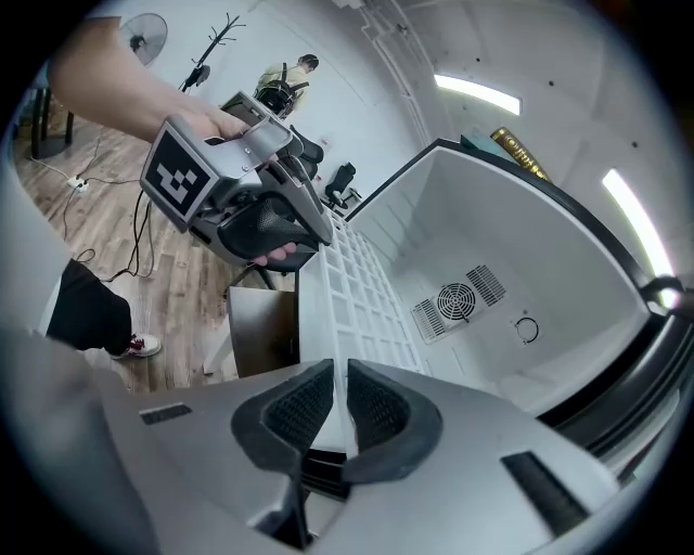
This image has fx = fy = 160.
Q: Could you estimate how far pixel x=218, y=155 is from the camera? (Unit: cm)
A: 6.9 centimetres.
Q: Range to pixel x=387, y=164? (Unit: cm)
A: Pixel x=387, y=164 sits about 334.7 centimetres away.
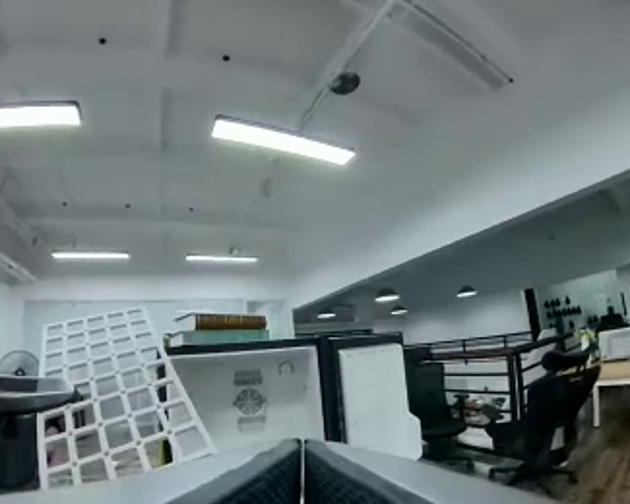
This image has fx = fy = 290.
Q: Could you estimate how far pixel x=311, y=427 is from the camera? (Unit: cm)
A: 79.8 centimetres.
Q: Range to pixel x=466, y=146? (Unit: cm)
A: Pixel x=466, y=146 sits about 291.6 centimetres away.
